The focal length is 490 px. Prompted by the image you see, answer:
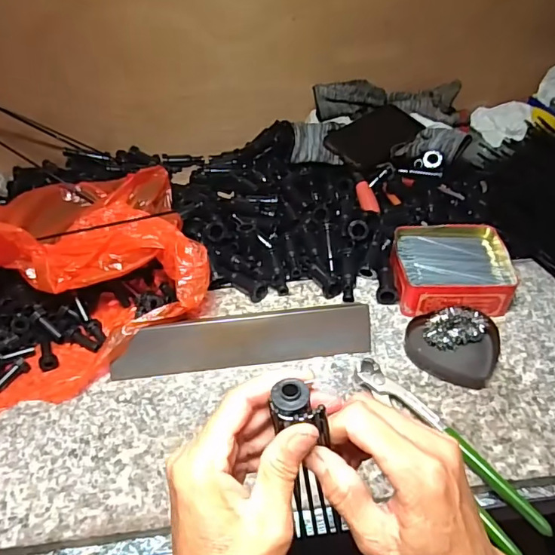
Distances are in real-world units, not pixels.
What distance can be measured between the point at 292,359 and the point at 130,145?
0.450m

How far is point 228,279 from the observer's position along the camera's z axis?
1.892 feet

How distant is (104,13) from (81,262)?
0.348 metres

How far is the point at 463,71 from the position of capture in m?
0.798

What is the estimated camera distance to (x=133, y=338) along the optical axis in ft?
1.637

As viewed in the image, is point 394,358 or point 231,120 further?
point 231,120

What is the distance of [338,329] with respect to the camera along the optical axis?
51.8 centimetres

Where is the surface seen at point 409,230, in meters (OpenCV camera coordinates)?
(0.156, -0.056, 0.580)

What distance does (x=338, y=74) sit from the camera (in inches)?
29.77

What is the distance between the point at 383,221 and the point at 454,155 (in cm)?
15.1

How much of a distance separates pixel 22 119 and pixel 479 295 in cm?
66.5

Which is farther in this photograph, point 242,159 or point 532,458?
point 242,159

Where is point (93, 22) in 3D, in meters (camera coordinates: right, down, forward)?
(-0.239, -0.332, 0.639)

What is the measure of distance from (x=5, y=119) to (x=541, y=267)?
2.486ft

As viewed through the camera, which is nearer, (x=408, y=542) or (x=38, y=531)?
(x=408, y=542)

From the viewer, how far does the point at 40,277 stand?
49.4cm

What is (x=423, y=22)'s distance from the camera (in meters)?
0.725

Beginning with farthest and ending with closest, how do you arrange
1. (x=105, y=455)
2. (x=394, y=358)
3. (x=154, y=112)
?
(x=154, y=112)
(x=394, y=358)
(x=105, y=455)

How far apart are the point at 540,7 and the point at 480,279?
0.442 m

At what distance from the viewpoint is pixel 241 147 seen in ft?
2.590

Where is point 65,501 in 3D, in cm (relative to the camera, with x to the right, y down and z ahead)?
(-17.9, 19.0, 41.6)

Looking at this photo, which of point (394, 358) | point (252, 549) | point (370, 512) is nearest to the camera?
point (252, 549)

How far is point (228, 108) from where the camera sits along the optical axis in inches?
29.64
